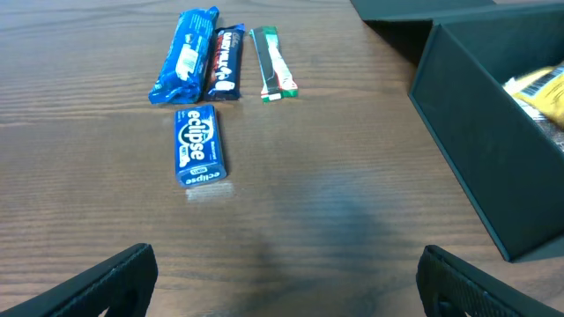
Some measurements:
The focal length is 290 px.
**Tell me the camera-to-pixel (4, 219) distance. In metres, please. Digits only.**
0.238

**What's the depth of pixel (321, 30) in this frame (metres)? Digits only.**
0.391

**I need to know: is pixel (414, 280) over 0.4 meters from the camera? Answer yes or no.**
No.

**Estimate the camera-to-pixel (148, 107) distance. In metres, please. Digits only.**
0.313

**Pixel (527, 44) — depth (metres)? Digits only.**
0.267

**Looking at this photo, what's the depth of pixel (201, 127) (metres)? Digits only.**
0.257

